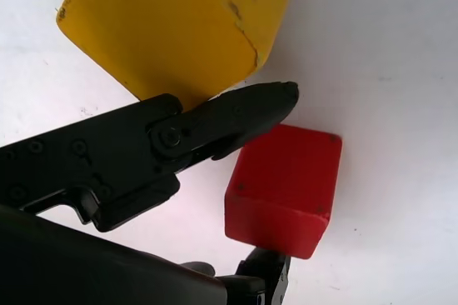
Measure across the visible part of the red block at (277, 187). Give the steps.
True size ≈ 4.6 cm
Edge pixels: (231, 178), (333, 199)
Apparent size = √((333 − 231)² + (199 − 178)²) = 104 px
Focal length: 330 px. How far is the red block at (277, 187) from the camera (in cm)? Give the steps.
Depth = focal length × true size / apparent size = 330 × 4.6 / 104 = 14.6 cm
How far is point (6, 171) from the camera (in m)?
0.071
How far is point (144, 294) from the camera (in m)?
0.069
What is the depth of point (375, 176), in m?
0.174
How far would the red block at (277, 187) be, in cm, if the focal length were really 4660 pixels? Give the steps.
Depth = focal length × true size / apparent size = 4660 × 4.6 / 104 = 206.1 cm
